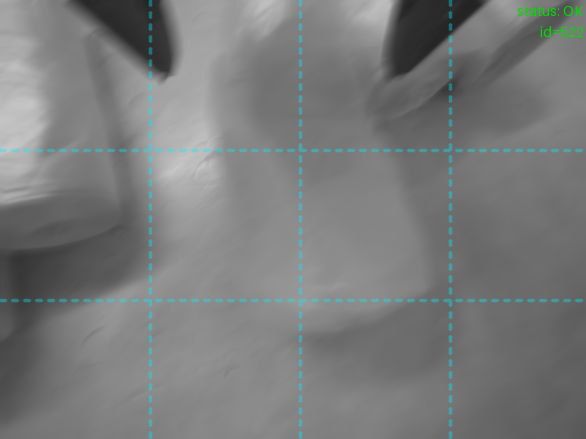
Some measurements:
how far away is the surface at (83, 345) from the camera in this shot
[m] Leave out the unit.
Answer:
0.11
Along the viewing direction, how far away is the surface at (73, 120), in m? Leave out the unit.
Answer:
0.09
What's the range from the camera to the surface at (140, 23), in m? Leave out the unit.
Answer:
0.07
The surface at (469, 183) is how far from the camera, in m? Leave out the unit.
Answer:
0.13
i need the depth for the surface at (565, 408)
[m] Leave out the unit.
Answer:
0.10
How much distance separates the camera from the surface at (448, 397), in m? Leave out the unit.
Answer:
0.10
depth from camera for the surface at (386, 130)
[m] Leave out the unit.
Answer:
0.13
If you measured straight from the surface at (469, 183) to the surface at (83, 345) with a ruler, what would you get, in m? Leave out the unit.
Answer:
0.19
